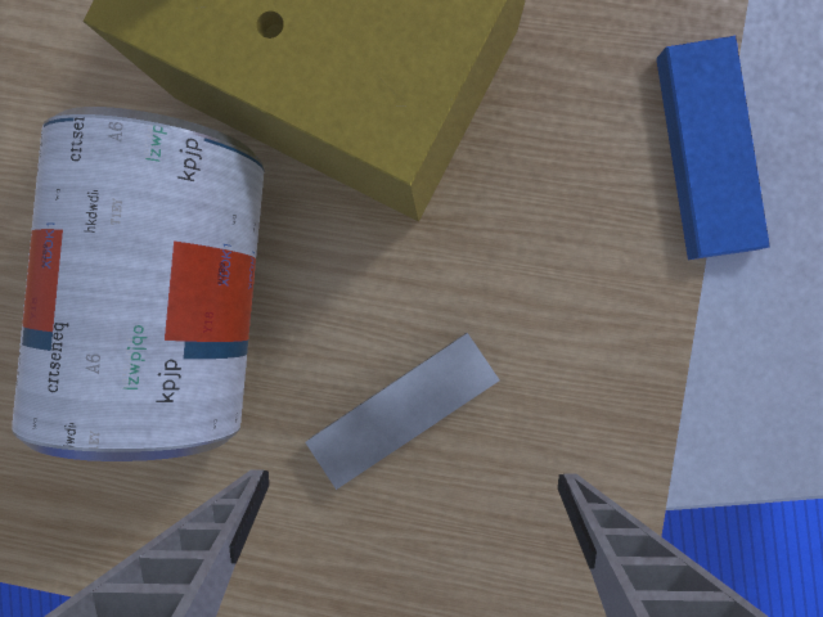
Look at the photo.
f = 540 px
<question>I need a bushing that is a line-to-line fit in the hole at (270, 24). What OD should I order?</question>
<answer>~1 cm.</answer>
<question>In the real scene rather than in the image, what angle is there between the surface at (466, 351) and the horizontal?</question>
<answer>~0 deg.</answer>
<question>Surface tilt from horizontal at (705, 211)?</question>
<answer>~0 deg.</answer>
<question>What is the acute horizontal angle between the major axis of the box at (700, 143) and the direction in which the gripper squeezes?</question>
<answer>~81 deg.</answer>
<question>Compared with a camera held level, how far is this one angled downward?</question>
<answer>~87 deg.</answer>
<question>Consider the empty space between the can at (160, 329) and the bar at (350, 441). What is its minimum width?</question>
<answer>~3 cm.</answer>
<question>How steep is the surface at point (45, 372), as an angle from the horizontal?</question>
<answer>~17 deg.</answer>
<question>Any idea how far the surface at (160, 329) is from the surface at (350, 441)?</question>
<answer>~9 cm.</answer>
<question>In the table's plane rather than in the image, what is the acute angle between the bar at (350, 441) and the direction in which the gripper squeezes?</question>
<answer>~35 deg.</answer>
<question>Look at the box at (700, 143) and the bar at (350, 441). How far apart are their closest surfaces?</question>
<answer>~9 cm.</answer>
